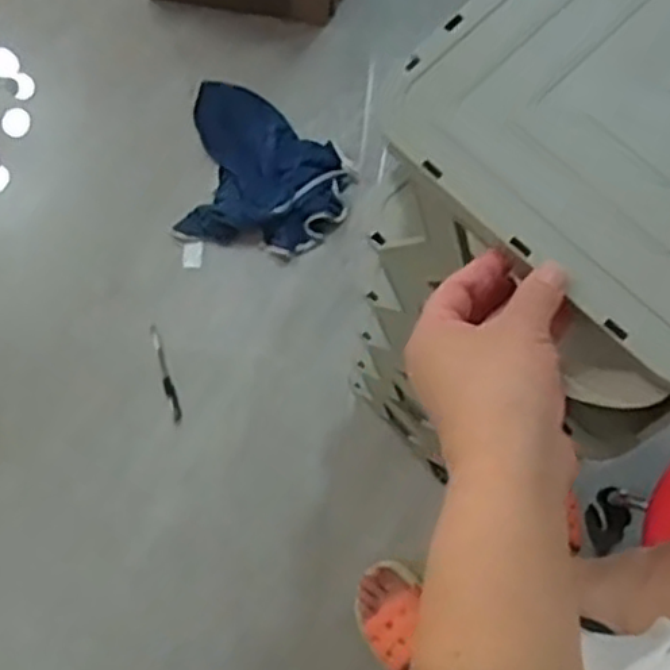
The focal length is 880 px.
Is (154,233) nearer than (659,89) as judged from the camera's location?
No

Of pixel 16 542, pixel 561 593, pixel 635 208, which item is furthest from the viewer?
pixel 16 542

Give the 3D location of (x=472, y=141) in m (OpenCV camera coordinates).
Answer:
(0.070, -0.100, 0.449)

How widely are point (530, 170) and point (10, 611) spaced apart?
103.2 centimetres

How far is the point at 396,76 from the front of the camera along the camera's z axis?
0.472 metres

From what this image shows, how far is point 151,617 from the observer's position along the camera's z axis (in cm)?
120.8

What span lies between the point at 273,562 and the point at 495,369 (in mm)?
947

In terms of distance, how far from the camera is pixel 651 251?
43.2 centimetres

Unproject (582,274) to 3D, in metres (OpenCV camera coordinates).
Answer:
(0.122, -0.030, 0.431)

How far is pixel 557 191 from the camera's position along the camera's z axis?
0.442m

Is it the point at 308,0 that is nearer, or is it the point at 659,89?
the point at 659,89

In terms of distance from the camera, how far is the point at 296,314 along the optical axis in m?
1.335

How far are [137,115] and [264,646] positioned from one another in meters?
0.808

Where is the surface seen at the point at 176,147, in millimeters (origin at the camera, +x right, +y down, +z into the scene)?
(-246, -290, 1353)

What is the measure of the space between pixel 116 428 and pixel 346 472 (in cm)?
34.0

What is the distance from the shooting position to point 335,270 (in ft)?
4.433

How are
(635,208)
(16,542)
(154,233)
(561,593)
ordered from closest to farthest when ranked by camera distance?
(561,593)
(635,208)
(16,542)
(154,233)

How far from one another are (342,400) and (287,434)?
0.098 meters

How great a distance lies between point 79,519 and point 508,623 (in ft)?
3.365

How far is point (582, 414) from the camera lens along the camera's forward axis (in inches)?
23.12

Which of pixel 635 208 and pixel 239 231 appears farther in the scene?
pixel 239 231

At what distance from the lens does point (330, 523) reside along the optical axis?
1.272 metres

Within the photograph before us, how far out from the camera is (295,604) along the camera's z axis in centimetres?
123.6
